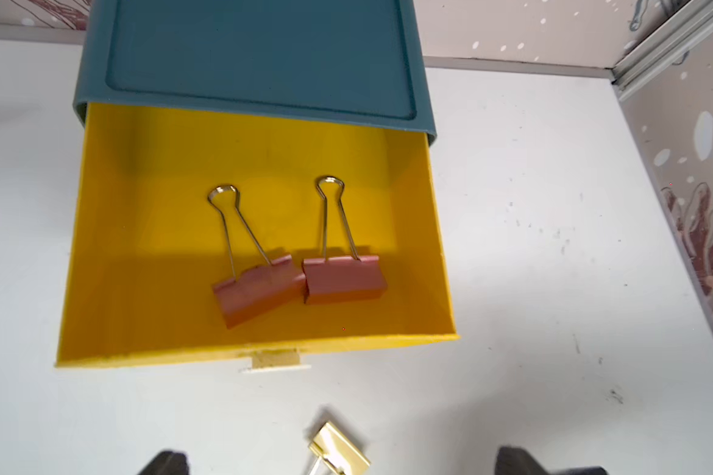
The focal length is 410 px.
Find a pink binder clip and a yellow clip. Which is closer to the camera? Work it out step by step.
Pink binder clip: at (344, 277), depth ≈ 25.5 cm
Yellow clip: at (332, 447), depth ≈ 36.3 cm
Depths: 25.5 < 36.3
Closer to the camera: pink binder clip
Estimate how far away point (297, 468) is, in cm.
36.3
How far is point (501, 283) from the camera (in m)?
0.482
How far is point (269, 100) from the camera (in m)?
0.215
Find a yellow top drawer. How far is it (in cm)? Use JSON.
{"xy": [149, 257], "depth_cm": 24.2}
